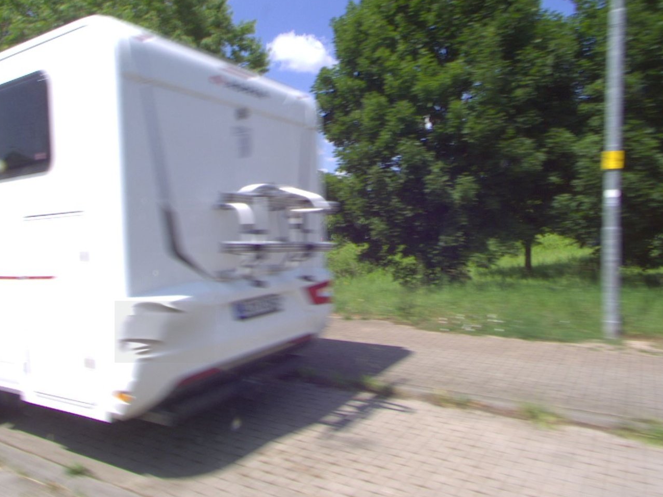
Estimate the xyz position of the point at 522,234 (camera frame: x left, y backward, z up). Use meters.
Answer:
(-4.46, -12.17, 0.32)

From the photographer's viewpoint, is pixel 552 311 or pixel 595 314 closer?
pixel 595 314

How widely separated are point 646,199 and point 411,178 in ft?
15.3

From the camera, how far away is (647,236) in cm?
1123

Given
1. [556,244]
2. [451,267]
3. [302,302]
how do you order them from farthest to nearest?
[556,244], [451,267], [302,302]

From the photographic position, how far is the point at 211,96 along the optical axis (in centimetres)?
353

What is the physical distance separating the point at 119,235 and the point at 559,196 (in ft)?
38.5

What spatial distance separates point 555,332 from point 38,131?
5.87 m

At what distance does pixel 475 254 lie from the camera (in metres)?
11.7

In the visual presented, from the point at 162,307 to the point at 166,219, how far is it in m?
0.54

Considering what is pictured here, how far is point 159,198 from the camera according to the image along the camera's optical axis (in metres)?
3.14

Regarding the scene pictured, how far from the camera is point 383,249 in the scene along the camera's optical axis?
1513cm

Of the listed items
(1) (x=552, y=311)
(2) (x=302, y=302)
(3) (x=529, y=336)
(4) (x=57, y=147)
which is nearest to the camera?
(4) (x=57, y=147)

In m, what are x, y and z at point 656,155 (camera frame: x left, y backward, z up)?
(-6.31, -10.18, 1.74)

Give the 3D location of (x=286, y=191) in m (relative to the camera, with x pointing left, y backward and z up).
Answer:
(0.34, -3.83, 0.41)

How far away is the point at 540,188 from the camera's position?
42.5 feet

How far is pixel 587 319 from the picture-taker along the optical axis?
6738mm

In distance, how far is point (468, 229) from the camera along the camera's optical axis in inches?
480

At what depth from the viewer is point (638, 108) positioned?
34.6 feet

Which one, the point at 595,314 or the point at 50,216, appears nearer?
the point at 50,216

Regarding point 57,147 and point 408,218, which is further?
point 408,218

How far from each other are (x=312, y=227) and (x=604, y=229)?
9.04 m

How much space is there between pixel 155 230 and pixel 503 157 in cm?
944
